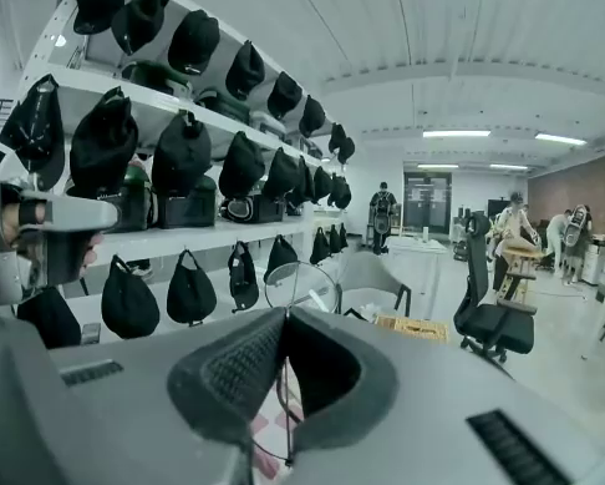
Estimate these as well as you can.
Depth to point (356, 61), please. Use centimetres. 151.7 cm.
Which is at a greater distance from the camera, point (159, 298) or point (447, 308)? Point (447, 308).
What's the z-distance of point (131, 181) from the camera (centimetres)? 45.7 cm.
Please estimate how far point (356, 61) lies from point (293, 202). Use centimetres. 200.2 cm.
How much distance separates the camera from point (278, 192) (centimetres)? 81.0 cm.
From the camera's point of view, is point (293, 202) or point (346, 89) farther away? Point (346, 89).
